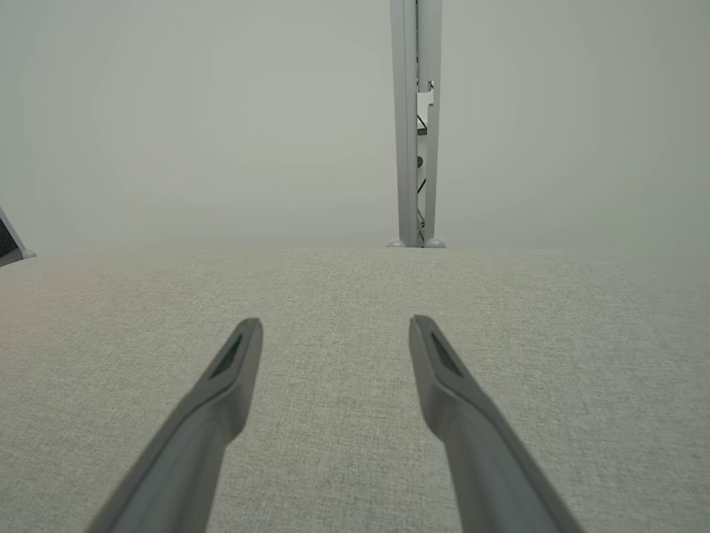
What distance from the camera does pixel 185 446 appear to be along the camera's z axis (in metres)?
0.064

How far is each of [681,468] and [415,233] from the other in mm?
535

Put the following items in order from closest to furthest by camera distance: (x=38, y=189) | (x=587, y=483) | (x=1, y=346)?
(x=587, y=483) → (x=1, y=346) → (x=38, y=189)

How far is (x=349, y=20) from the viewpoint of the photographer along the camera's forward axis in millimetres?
514

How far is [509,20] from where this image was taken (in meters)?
0.492

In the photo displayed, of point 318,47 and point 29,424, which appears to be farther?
point 318,47

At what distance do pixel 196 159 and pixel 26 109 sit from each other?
0.366 meters

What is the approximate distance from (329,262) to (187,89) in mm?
449

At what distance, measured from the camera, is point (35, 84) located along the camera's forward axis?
62.8 cm

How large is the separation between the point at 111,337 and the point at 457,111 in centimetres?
53.6

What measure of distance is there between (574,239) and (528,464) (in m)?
0.669

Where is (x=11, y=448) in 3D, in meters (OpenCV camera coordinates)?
(-0.210, 0.112, 0.203)

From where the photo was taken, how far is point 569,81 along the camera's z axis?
0.517m

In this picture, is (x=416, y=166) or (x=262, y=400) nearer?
(x=262, y=400)

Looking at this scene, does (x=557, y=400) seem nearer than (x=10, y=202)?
Yes

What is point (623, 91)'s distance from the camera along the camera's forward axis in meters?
0.512

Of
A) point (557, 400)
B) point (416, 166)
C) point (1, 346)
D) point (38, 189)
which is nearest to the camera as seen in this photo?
point (557, 400)

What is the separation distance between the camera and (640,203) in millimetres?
587

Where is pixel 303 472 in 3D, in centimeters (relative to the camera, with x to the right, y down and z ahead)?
(-2.6, 10.3, 18.1)

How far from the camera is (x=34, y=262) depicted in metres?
0.487

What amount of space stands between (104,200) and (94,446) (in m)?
0.711

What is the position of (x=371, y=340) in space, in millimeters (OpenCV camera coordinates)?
(11, 53, 263)

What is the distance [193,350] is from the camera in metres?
0.265
